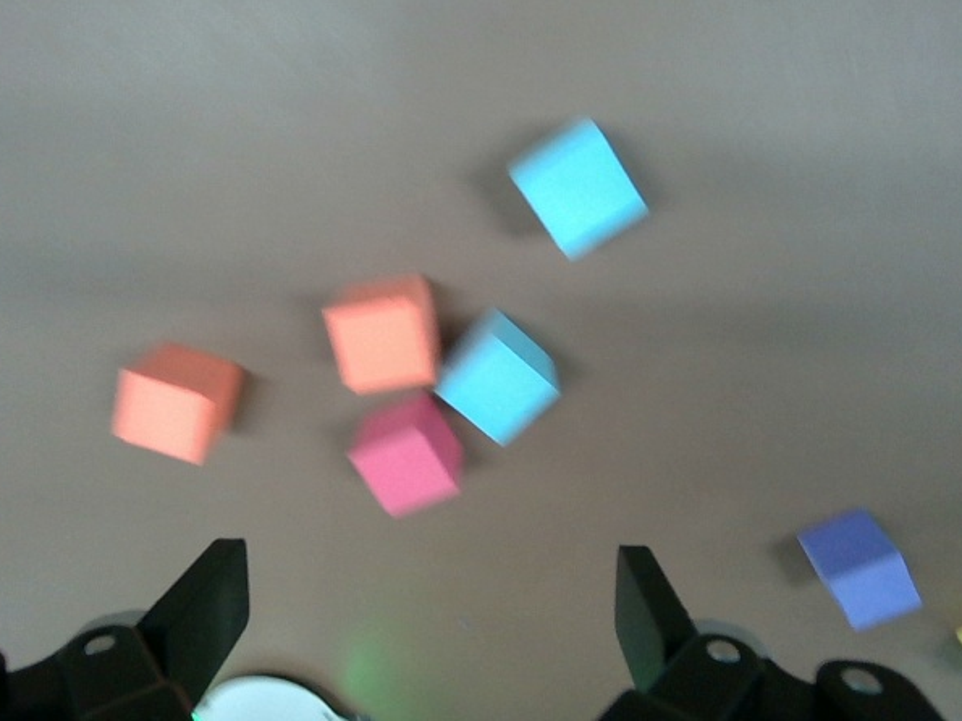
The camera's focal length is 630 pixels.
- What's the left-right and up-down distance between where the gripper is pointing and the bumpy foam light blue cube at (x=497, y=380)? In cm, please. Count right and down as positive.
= (2.7, -0.9)
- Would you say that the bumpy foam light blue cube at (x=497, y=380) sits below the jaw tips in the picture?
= no
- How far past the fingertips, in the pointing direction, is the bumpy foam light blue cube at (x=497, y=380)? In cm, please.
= 27.9
